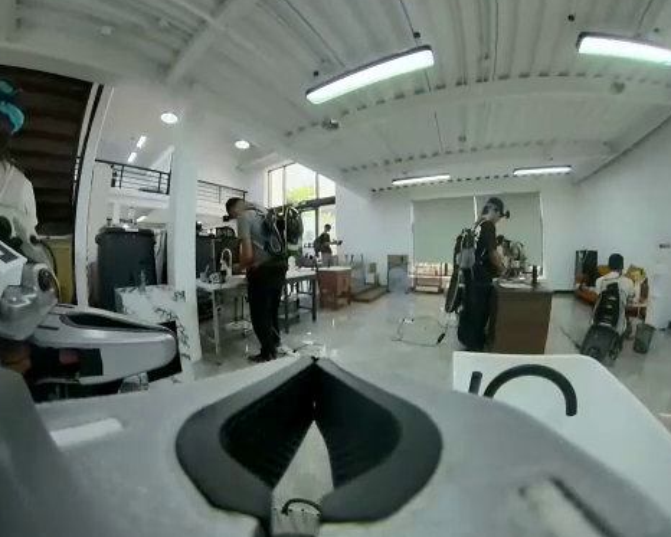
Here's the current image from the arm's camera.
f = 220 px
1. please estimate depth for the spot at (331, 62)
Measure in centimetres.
156.2 centimetres
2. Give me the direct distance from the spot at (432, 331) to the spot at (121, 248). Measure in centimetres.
363.8 centimetres
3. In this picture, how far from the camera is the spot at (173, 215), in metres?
1.673 metres
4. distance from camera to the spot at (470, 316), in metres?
2.007 metres
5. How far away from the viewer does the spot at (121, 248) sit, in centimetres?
146.9 centimetres
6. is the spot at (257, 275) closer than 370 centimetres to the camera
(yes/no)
yes
